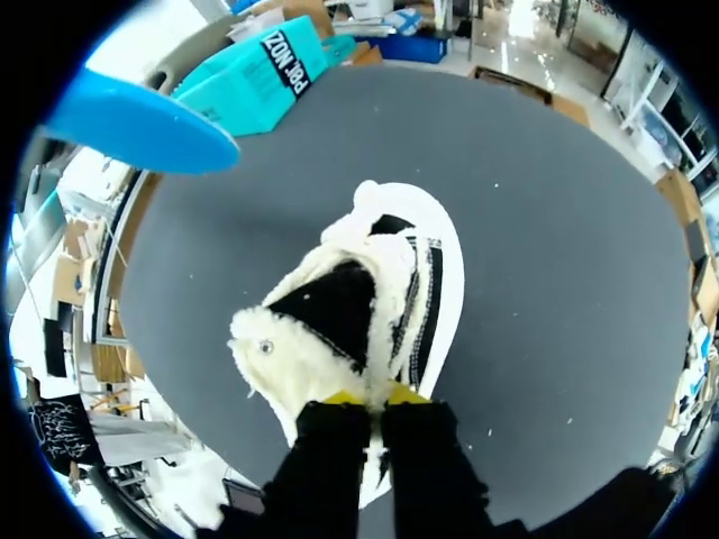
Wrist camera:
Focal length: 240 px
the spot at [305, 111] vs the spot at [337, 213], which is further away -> spot at [305, 111]
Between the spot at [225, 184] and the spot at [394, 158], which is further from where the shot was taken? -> spot at [225, 184]
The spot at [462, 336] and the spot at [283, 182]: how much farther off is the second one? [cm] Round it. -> 7
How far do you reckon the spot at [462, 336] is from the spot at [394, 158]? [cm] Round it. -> 20
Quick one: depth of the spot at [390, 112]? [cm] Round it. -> 25
